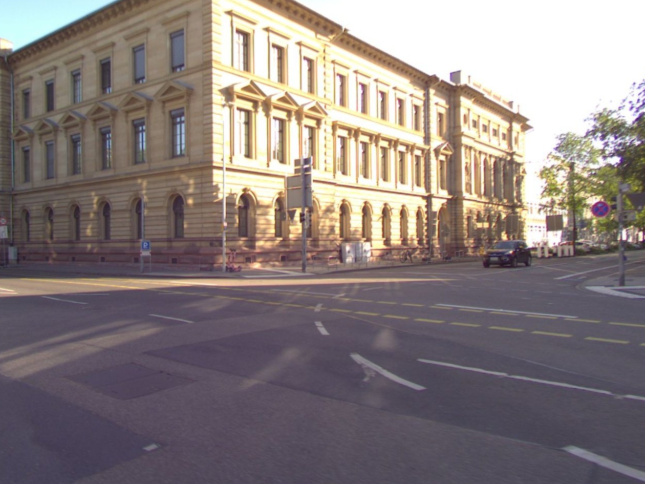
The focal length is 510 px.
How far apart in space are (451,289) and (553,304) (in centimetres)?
461

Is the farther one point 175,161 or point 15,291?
point 175,161

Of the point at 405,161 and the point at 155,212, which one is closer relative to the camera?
the point at 155,212

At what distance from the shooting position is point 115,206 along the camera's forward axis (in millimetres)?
31283

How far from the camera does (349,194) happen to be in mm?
38467

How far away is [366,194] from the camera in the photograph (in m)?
40.5

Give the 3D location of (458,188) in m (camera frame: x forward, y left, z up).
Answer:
(52.63, -13.10, 5.13)

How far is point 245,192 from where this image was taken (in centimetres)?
2905

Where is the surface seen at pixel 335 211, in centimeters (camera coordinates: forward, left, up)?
(3655, -80, 206)

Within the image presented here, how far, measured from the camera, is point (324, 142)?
35.7 m

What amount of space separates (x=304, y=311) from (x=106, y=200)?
25391 millimetres

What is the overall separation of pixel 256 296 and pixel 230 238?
14.3 m

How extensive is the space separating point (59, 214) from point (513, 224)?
145ft

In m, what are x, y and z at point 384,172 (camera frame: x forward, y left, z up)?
(43.57, -5.00, 5.62)

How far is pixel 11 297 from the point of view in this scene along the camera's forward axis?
44.1ft

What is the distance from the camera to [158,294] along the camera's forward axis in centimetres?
1446

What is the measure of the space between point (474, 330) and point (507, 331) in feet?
1.71

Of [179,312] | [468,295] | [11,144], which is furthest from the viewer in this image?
[11,144]

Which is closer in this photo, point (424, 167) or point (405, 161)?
point (405, 161)

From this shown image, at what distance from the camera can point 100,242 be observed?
32589 millimetres

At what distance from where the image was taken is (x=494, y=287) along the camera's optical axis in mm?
18225

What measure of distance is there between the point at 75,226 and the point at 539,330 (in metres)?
33.3

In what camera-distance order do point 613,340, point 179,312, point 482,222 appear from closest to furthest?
point 613,340
point 179,312
point 482,222
